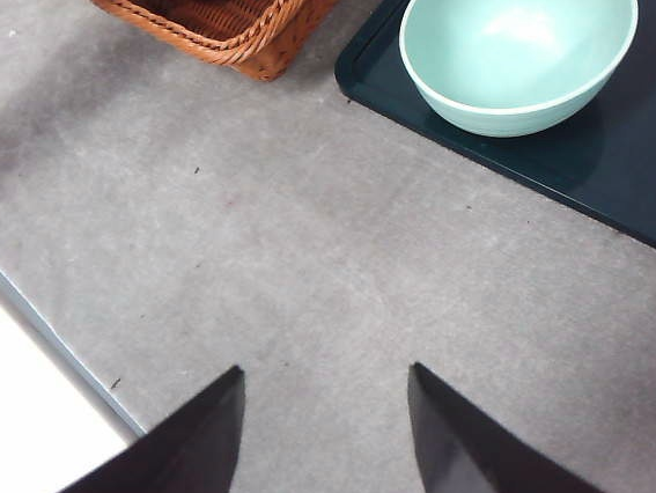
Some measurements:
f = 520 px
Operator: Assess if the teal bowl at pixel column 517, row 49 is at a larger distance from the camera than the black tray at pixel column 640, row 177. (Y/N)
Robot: Y
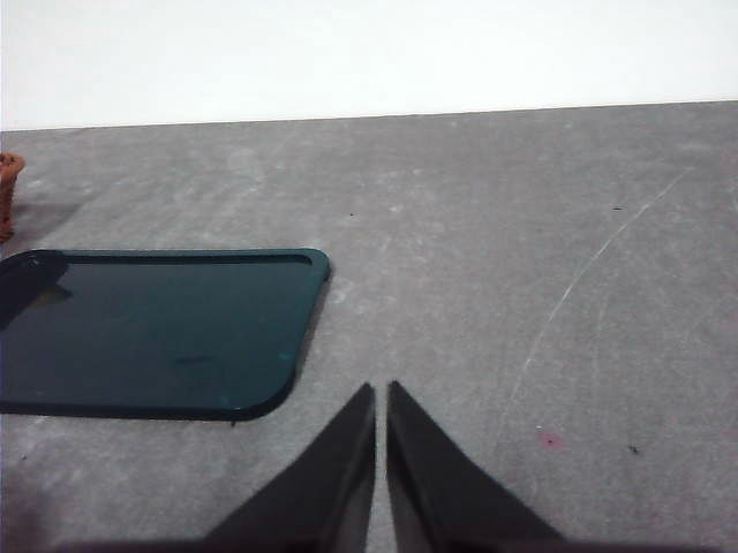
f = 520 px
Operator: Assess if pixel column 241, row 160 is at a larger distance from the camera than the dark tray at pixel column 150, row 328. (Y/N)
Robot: Y
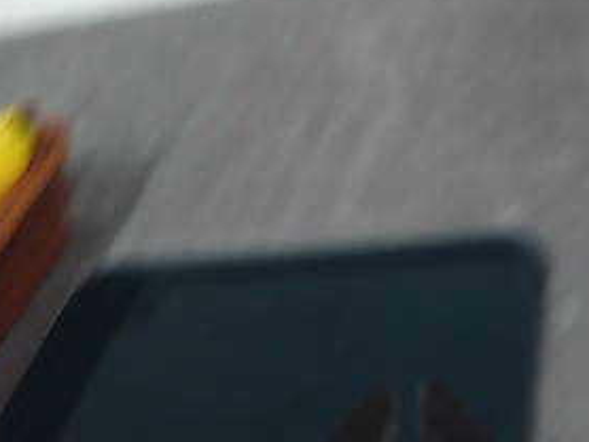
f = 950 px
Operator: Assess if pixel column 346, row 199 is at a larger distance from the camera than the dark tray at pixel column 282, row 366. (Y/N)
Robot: Y
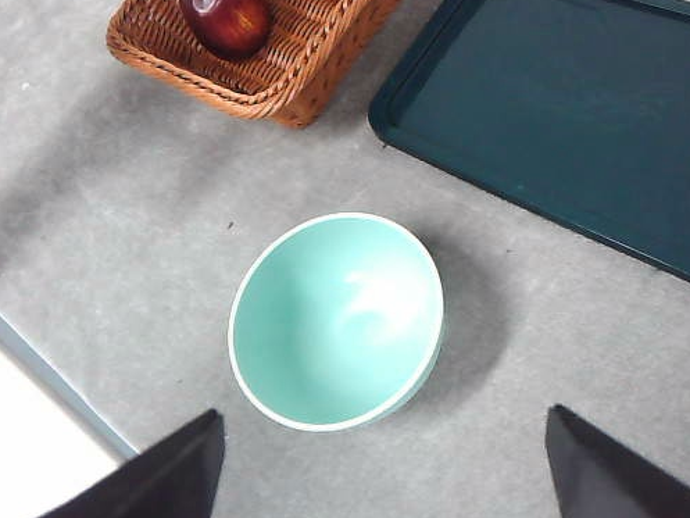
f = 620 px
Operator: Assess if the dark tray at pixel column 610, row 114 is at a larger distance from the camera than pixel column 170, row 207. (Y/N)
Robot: N
